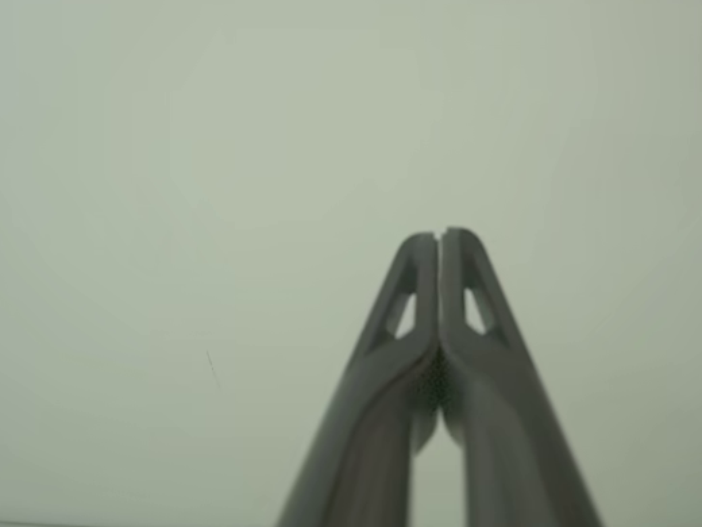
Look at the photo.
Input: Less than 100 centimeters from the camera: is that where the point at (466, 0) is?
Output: Yes.
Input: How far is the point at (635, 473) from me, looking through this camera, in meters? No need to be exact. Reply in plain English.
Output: Measured from the camera, the point at (635, 473) is 0.96 meters away.
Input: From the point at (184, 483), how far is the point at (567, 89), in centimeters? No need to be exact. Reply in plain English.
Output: As the crow flies, the point at (184, 483) to the point at (567, 89) is 79 centimeters.
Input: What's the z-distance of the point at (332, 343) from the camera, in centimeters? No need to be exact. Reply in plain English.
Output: Looking through the camera, the point at (332, 343) is about 88 centimeters away.
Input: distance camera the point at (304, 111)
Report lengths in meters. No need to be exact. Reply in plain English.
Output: Along the camera's viewing axis, the point at (304, 111) is 0.73 meters out.
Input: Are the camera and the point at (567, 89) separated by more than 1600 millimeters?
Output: No.
